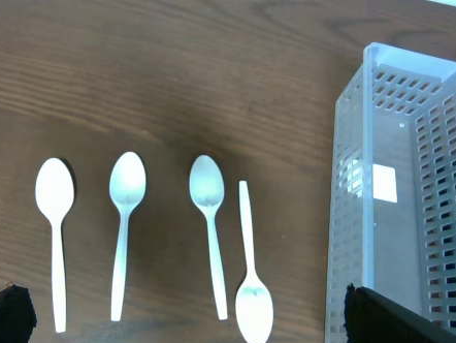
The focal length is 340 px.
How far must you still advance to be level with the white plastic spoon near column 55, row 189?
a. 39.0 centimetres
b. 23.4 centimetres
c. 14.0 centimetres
b

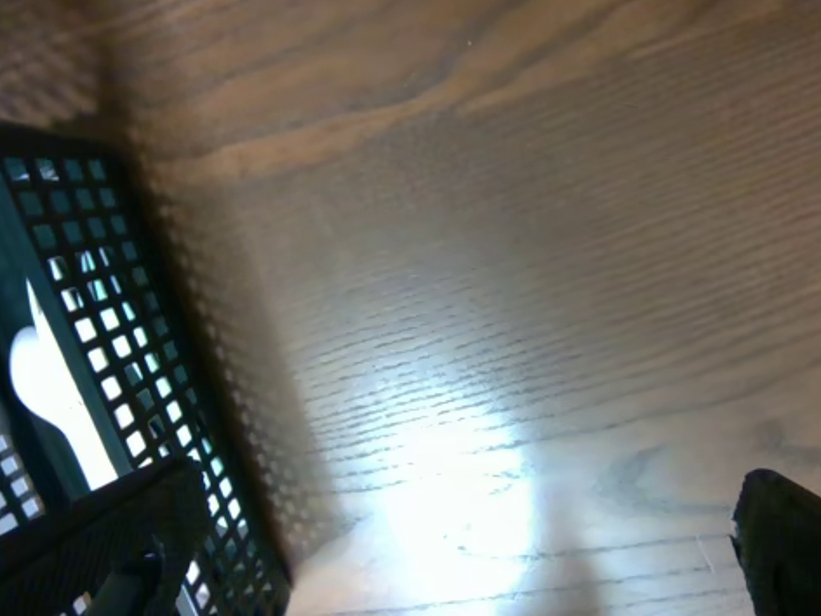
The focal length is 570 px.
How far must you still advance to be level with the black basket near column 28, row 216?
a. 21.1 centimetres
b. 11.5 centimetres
b

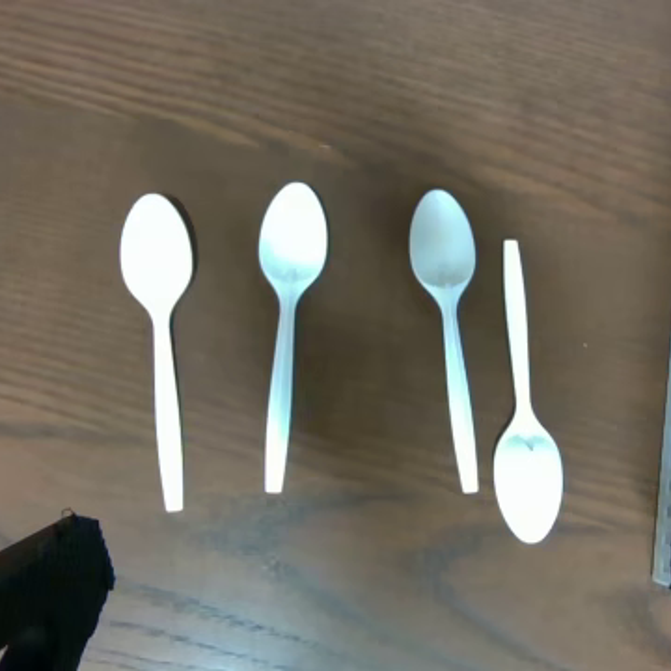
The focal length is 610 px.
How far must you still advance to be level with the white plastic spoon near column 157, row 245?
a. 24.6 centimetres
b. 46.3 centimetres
a

